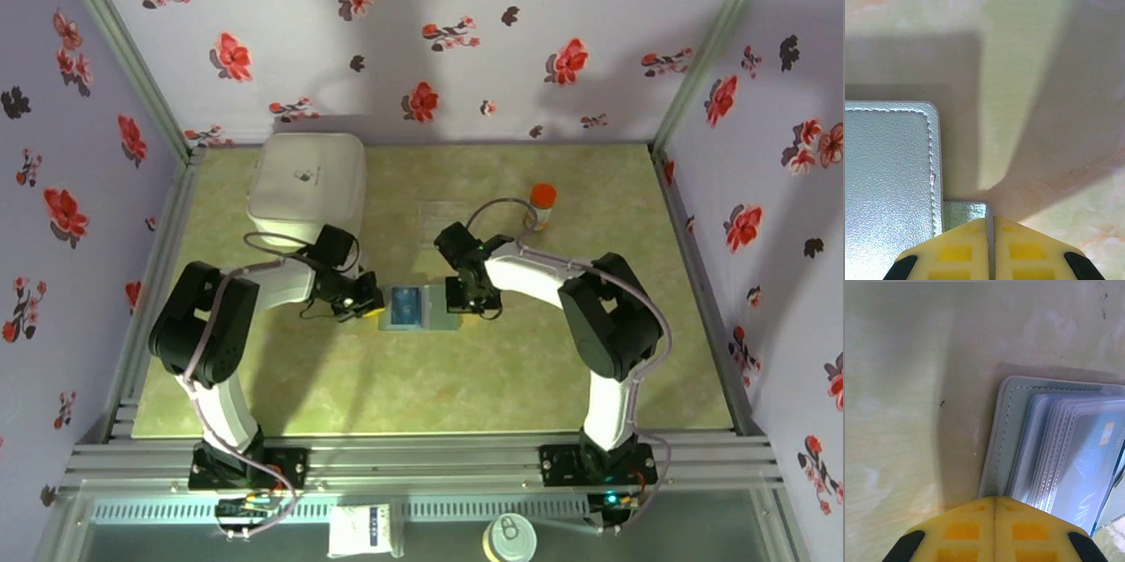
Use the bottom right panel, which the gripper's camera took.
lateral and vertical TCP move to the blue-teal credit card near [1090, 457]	4 cm to the right, 1 cm up
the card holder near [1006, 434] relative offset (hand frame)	0 cm to the right, 3 cm up, 0 cm forward
